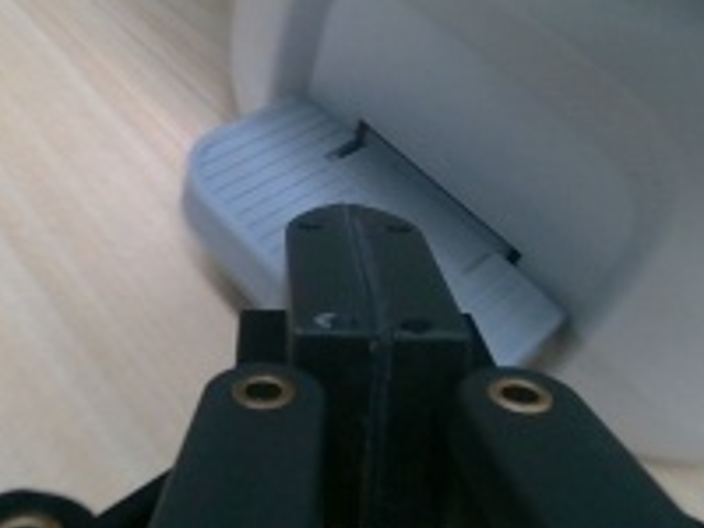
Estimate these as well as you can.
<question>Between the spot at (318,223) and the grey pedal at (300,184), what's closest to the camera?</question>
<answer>The spot at (318,223)</answer>
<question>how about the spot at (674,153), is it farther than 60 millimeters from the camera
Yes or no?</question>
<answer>Yes</answer>
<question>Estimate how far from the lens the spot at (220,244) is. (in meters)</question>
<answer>0.140 meters</answer>
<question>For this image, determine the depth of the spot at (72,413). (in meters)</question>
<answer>0.134 meters</answer>
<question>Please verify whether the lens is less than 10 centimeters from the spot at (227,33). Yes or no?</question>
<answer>No</answer>
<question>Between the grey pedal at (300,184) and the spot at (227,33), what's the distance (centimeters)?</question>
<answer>8.4 centimeters</answer>
